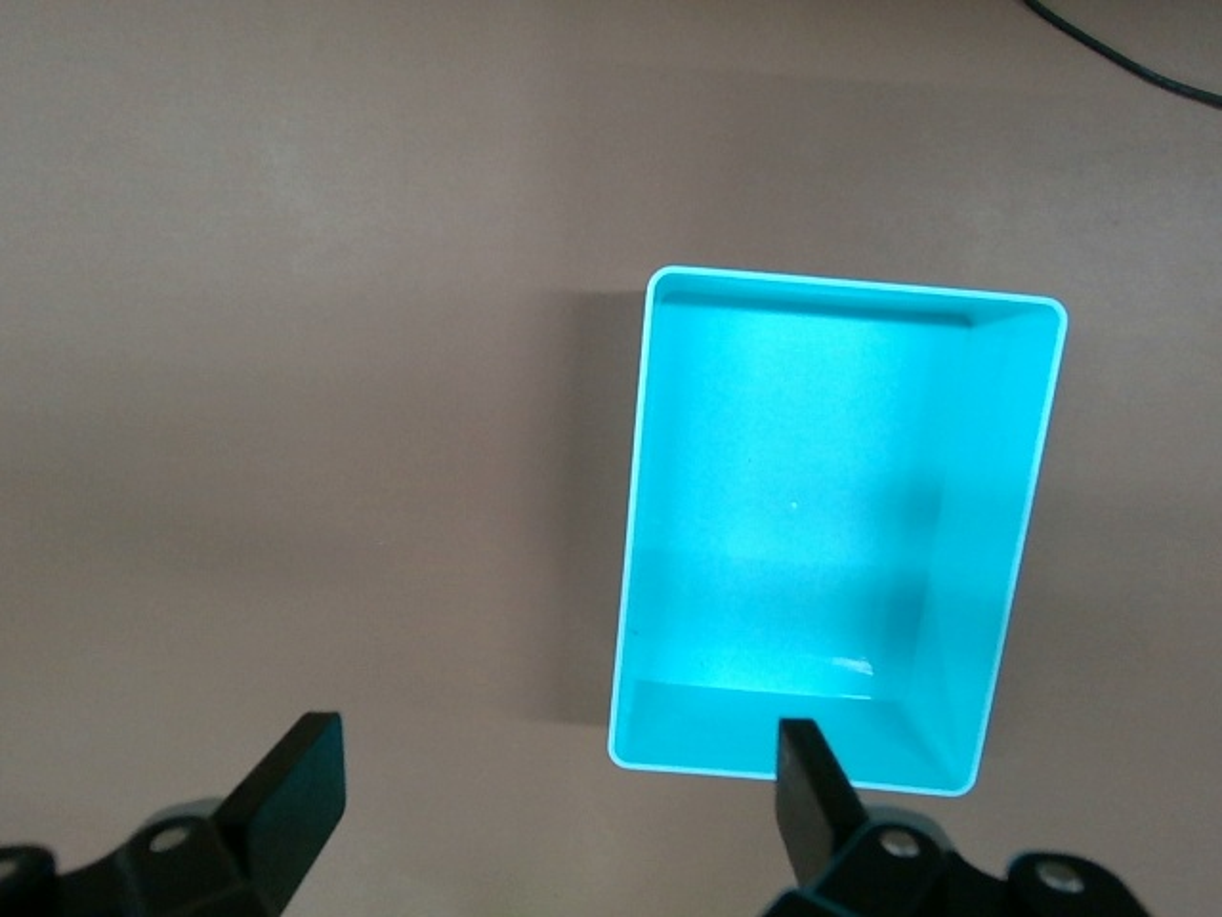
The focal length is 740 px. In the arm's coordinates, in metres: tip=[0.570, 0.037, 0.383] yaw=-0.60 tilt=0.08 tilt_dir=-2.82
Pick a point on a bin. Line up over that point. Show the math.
Bin: at (850, 289)
Spot straight below the gripper: (619, 451)
Error right in the image: about 0.138 m
Error up in the image: about 0.110 m
Image right, in the arm's axes = (cos(yaw), sin(yaw)) = (cos(-0.60), sin(-0.60)) = (0.825, -0.565)
Image up, in the arm's axes = (-sin(yaw), cos(yaw)) = (0.565, 0.825)
Move = error right * image right + error up * image up = 0.138 * (0.825, -0.565) + 0.110 * (0.565, 0.825) = (0.176, 0.013) m
Goal = tip + move = (0.570, 0.037) + (0.176, 0.013) = (0.746, 0.050) m
Distance to move = sqrt(0.176^2 + 0.013^2) = 0.176 m
Lined up to begin with (within 0.02 m)? 0.176 >= 0.02, so no
